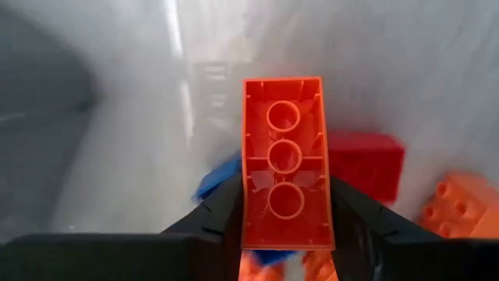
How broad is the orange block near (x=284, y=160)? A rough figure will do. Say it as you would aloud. three centimetres
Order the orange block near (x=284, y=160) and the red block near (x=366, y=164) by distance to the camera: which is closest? the orange block
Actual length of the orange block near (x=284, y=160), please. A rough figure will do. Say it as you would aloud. six centimetres
